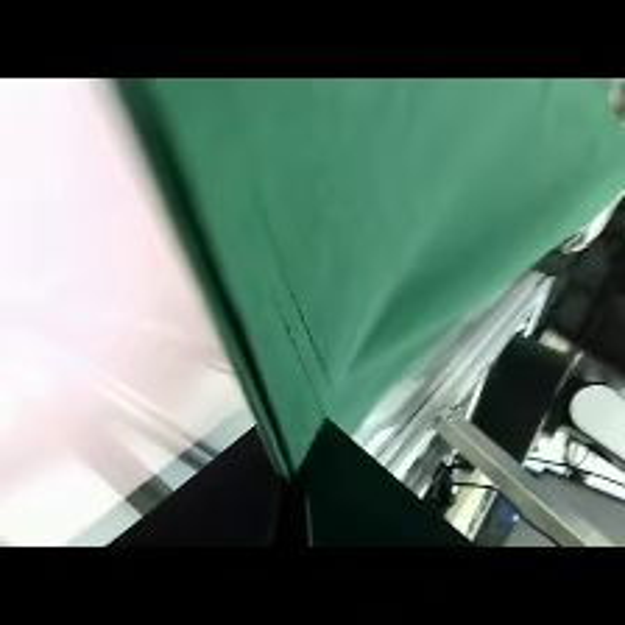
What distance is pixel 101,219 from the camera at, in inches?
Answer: 6.7 inches
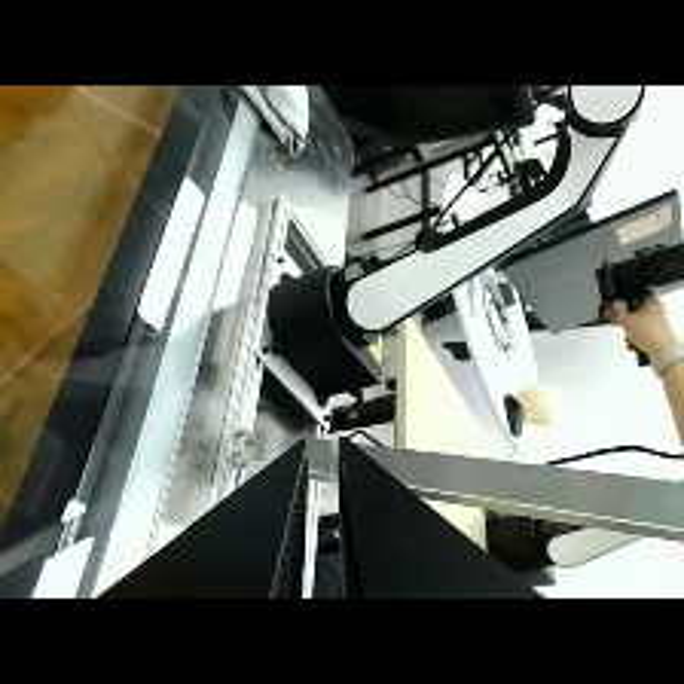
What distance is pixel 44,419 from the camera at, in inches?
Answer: 18.9 inches
